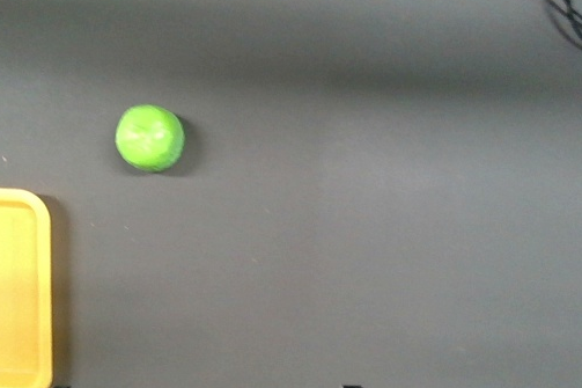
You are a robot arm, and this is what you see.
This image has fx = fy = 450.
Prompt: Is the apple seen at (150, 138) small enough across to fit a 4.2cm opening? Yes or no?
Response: no

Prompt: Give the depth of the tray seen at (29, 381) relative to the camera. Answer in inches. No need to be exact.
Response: 22in

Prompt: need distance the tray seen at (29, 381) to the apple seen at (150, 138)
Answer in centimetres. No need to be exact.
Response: 35cm

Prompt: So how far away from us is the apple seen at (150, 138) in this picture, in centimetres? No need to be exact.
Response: 48cm

